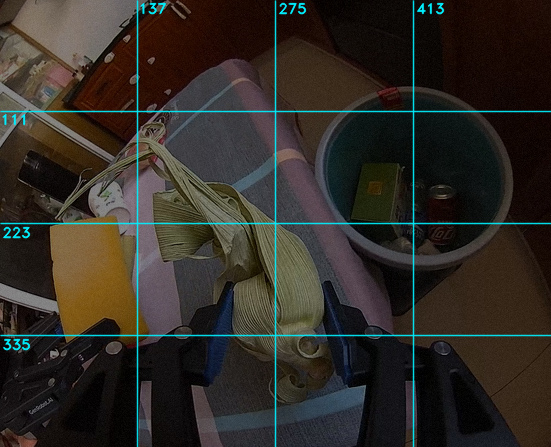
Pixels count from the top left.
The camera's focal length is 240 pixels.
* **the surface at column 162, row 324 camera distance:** 22.7 centimeters
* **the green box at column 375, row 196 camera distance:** 31.7 centimeters
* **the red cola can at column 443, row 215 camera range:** 32.6 centimeters
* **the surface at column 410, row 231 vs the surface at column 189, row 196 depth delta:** 26.6 centimeters
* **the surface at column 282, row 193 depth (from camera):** 20.9 centimeters
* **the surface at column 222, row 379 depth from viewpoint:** 17.2 centimeters
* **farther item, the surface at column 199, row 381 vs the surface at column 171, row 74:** the surface at column 171, row 74
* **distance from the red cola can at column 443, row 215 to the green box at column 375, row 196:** 14.0 centimeters
